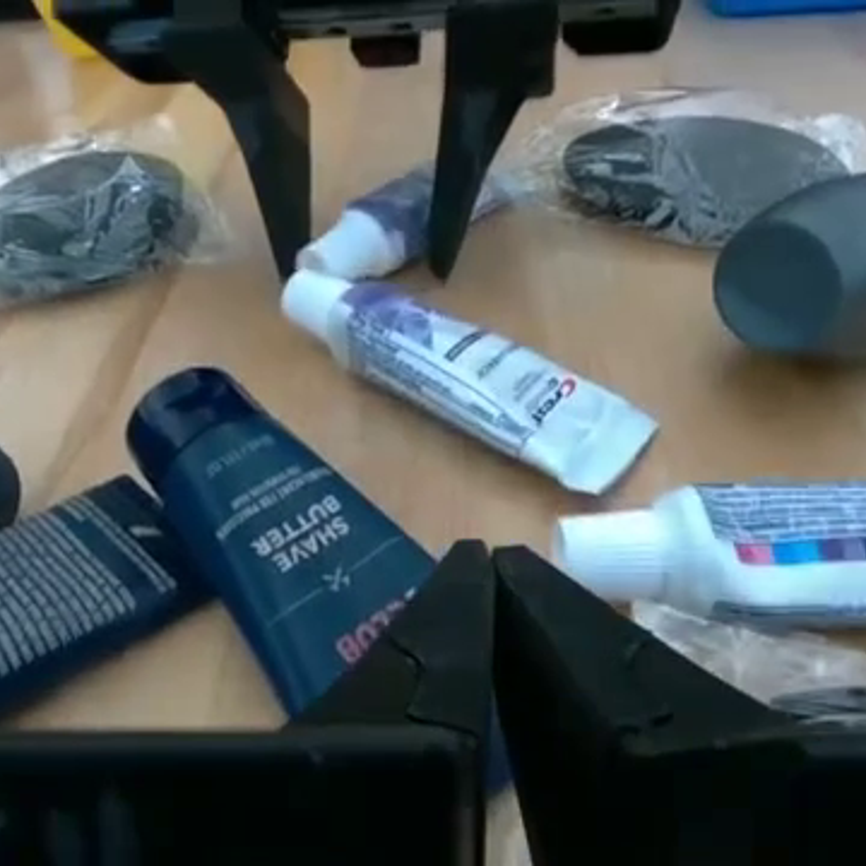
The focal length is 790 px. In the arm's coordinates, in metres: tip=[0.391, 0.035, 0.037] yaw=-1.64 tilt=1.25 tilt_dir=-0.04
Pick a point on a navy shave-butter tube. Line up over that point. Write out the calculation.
Navy shave-butter tube: pixel (275, 566)
Spot straight below the gripper: (486, 741)
Gap right in the image ≈ -0.037 m
Gap up in the image ≈ 0.025 m
Image right, in the arm's axes = (cos(yaw), sin(yaw)) = (cos(-1.64), sin(-1.64)) = (-0.069, -0.998)
Image up, in the arm's axes = (-sin(yaw), cos(yaw)) = (0.998, -0.069)
Move = gap right × image right + gap up × image up = -0.037 × (-0.069, -0.998) + 0.025 × (0.998, -0.069) = (0.028, 0.035) m
New position = tip + move = (0.391, 0.035) + (0.028, 0.035) = (0.419, 0.070) m
Length of the move = √(0.028² + 0.035²) = 0.045 m
Already lined up (within 0.02 m)? 0.045 ≥ 0.02, so no
